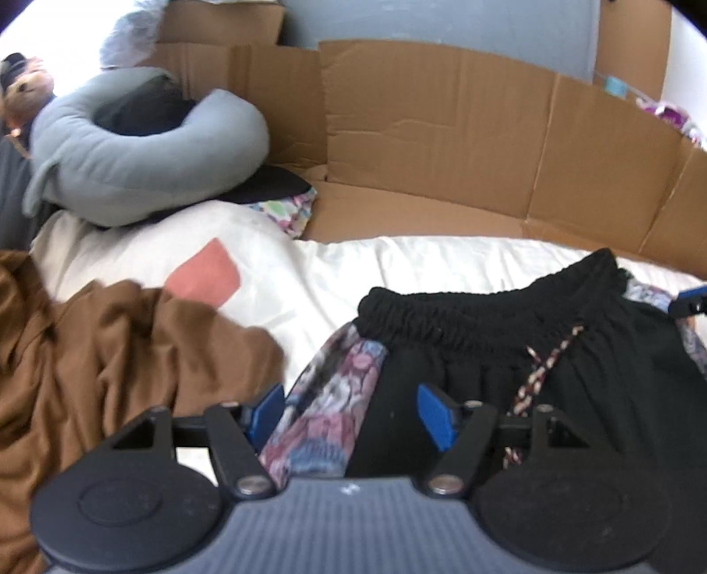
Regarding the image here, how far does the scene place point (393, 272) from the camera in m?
0.280

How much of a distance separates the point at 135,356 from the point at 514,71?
0.400 m

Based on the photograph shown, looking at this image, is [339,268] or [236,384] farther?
[339,268]

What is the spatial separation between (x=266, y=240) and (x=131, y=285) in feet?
0.372

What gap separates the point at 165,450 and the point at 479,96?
369 mm

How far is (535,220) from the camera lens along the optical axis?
0.372 meters

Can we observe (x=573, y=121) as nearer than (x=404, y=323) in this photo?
No

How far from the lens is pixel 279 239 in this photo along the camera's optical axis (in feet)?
0.857

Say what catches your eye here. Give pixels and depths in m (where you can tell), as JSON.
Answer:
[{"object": "braided drawstring", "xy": [523, 398]}, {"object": "grey neck pillow", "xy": [133, 146], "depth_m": 0.198}, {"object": "crumpled brown garment", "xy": [89, 362], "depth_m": 0.139}]

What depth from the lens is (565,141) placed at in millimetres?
271

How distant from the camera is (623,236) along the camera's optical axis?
1.043 feet

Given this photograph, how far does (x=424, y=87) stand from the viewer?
0.279 metres

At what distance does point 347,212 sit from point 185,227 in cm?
19.7

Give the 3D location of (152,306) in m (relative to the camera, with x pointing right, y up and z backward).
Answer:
(-0.131, 0.001, -0.181)

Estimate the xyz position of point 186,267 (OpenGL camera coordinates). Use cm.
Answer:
(-11.7, 2.7, -20.3)

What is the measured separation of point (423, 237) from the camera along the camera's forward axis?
0.315 metres

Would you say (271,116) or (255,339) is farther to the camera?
(271,116)

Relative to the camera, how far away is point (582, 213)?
1.073ft
